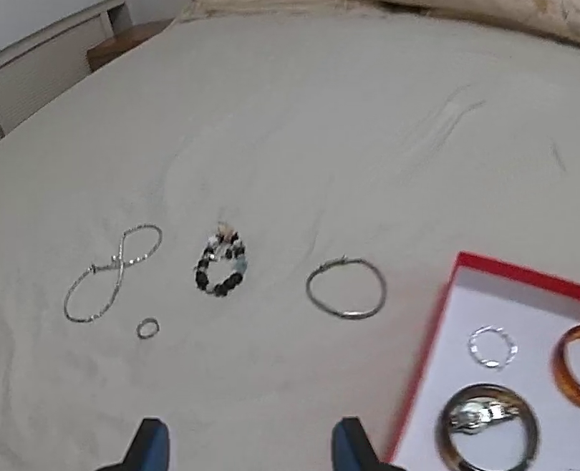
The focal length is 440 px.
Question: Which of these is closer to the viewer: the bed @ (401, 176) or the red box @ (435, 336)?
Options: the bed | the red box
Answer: the red box

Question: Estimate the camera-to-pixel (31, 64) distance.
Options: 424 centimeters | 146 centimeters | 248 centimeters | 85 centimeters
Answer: 146 centimeters

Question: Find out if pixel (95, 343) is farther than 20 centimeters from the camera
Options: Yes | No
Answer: Yes

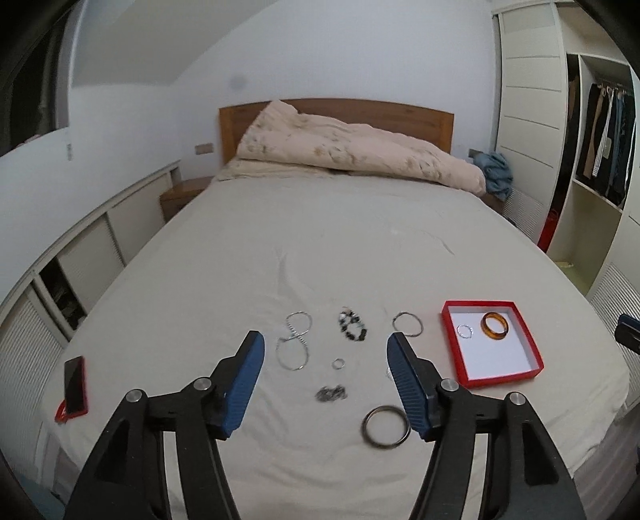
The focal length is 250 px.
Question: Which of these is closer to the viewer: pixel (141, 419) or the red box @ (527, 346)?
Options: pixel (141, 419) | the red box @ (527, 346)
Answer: pixel (141, 419)

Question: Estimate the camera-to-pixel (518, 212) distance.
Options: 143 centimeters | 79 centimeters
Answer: 143 centimeters

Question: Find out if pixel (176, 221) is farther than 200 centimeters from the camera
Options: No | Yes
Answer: No

